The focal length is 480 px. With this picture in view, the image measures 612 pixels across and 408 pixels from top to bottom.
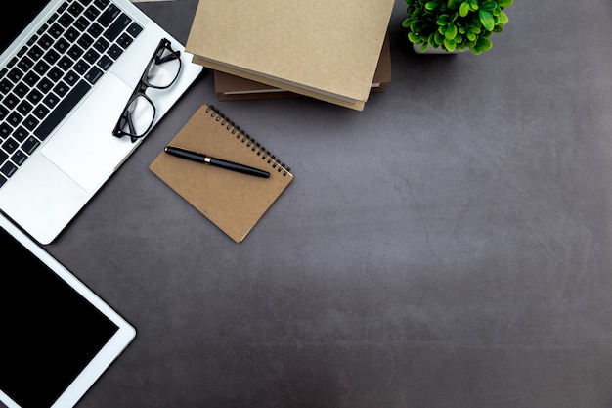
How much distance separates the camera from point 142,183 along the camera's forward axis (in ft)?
2.78

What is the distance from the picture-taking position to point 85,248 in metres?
0.84

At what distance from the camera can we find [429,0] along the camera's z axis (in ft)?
2.36

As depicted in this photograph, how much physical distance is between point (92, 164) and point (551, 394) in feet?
2.91

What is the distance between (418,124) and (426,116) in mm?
20

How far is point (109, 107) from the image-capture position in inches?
32.7

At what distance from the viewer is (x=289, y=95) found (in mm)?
854

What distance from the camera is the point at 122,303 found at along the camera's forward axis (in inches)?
33.0

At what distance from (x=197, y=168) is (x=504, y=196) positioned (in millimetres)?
542

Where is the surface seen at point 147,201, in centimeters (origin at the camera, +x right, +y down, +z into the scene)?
(-28, -1, 85)

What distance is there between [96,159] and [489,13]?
2.17 ft

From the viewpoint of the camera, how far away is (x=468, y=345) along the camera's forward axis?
33.2 inches

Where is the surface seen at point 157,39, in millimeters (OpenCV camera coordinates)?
(-257, -285, 839)

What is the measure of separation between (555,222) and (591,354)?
0.24 metres

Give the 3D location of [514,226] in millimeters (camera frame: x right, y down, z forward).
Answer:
(369, 40, 856)

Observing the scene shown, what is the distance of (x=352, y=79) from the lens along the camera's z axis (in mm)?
765

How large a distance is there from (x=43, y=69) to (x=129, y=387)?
1.84 ft

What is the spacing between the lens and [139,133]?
84 cm
